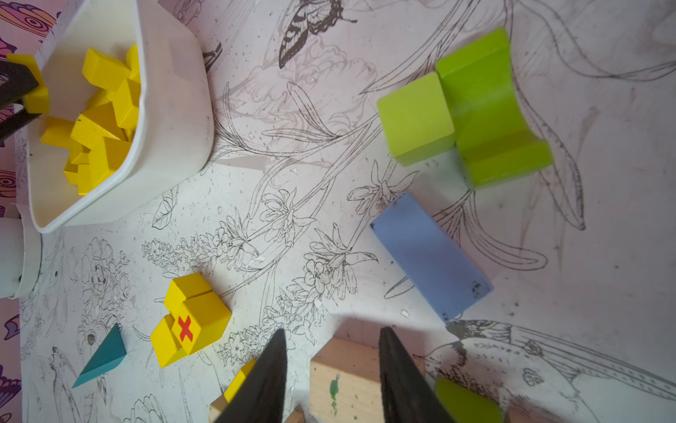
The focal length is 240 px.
Pixel (x=236, y=100) sits 8.4 in from the camera.
Seen from the camera, pixel (x=499, y=354) lies at a depth of 4.8 in.
In this image, the depth of pixel (x=447, y=157) is roughly 5.3 in.
A string stretched from pixel (x=236, y=100) to pixel (x=252, y=44) would measure 1.8 in.
Of pixel (x=213, y=237) and pixel (x=477, y=69), the one in front from the camera's view is pixel (x=477, y=69).
Looking at pixel (x=485, y=86) and pixel (x=252, y=44), the camera sits closer to pixel (x=485, y=86).
